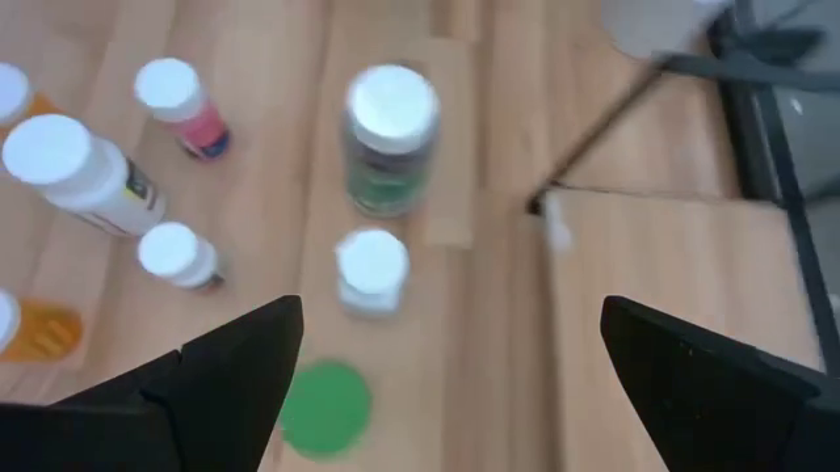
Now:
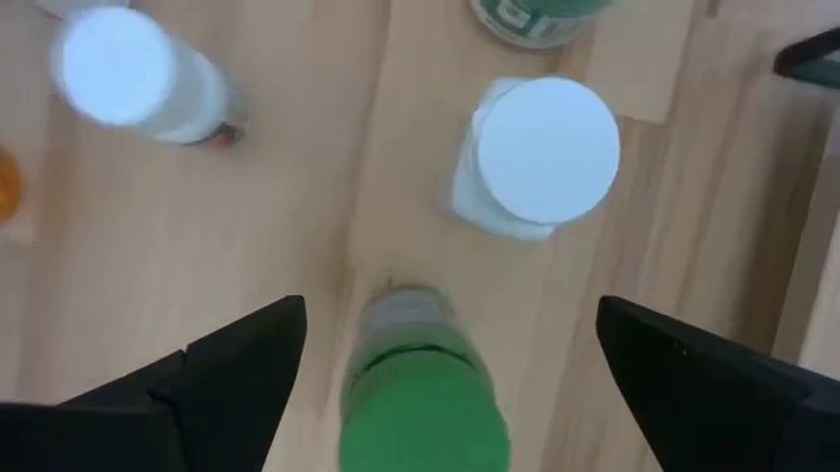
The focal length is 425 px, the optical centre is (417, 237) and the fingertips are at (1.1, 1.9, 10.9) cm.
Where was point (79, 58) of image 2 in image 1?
[149, 245]
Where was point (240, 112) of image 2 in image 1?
[224, 267]
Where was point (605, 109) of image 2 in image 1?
[396, 240]
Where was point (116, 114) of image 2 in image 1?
[164, 270]
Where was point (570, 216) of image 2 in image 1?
[388, 288]
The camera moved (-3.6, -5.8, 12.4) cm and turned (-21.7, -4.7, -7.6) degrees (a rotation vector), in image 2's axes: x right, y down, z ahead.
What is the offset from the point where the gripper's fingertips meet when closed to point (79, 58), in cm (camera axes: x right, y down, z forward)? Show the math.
Match in image 1: (149, 245)
Lens distortion: small
Without the rotation = (149, 245) rotated by (21.7, 4.7, 7.6) degrees = (188, 45)
Shift in x = 188 - 79 = 109 px
Pixels from centre = 188 - 417 = -229 px
Depth = (focal length × move right - pixels from centre × move ahead) / shift = (425 × (-3.6) - (-229) × 12.4) / 109 = (-1530 - (-2839.6)) / 109 = 1309.6 / 109 = 12.0 cm
Right of the camera ≈ -9.7 cm
Down from the camera ≈ -5.1 cm
From the fingertips = (right, down, depth) - fingertips = (-9.7, -5.1, 12.0) - (1.1, 1.9, 10.9) = (-10.8, -7.0, 1.1) cm
Between the fingers? no
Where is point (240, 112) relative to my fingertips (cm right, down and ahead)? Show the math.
Match in image 1: (224, 267)
Lens distortion: small, but the shift is too small to rely on once the turn is undone
Estimated depth ≈ 17.4 cm
Right of the camera = (x - centre x) × depth / focal length = (240 - 417) × 17.4 / 425 = -7.2 cm
Down from the camera = (y - centre y) × depth / focal length = (112 - 237) × 17.4 / 425 = -5.1 cm
From the fingertips = (right, down, depth) - fingertips = (-7.2, -5.1, 17.4) - (1.1, 1.9, 10.9) = (-8.3, -7.0, 6.5) cm
Between the fingers? no
